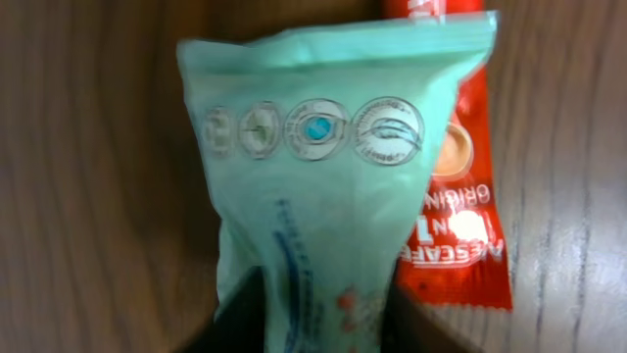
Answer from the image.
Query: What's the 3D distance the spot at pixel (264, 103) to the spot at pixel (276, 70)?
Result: They're about 1.2 cm apart.
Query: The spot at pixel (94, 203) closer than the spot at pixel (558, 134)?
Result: No
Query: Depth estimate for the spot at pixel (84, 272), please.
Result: 14.4 cm or so.
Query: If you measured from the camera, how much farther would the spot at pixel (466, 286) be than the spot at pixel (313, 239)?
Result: My estimate is 2.2 cm.
